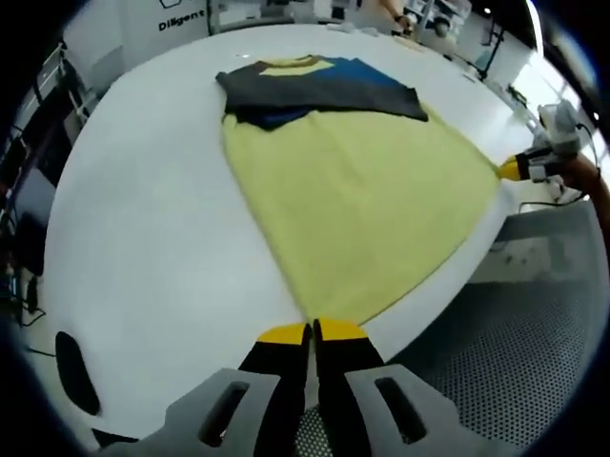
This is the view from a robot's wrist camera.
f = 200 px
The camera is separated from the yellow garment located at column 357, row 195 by 17 centimeters.
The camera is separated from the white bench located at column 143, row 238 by 14 centimeters.
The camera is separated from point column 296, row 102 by 21 centimeters.
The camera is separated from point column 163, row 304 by 12 centimeters.
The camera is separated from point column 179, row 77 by 28 centimeters.
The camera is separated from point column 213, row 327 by 12 centimeters.
